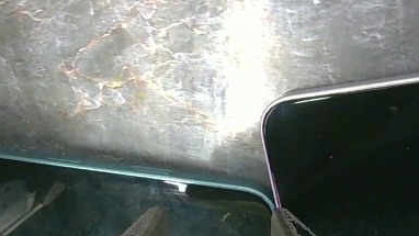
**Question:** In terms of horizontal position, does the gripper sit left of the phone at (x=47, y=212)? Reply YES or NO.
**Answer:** NO

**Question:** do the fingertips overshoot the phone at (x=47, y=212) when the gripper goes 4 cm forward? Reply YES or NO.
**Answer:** YES

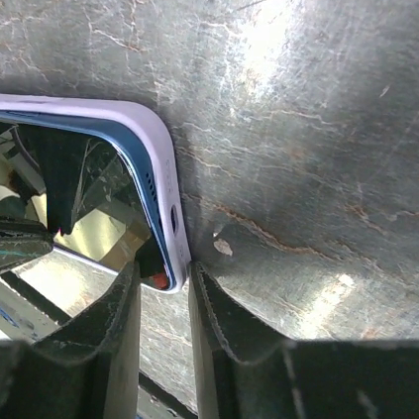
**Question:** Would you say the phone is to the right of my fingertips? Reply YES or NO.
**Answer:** NO

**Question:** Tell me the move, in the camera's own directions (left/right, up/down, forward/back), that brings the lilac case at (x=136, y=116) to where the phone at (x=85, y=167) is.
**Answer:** 1.9 cm left / 1.3 cm down / 1.8 cm forward

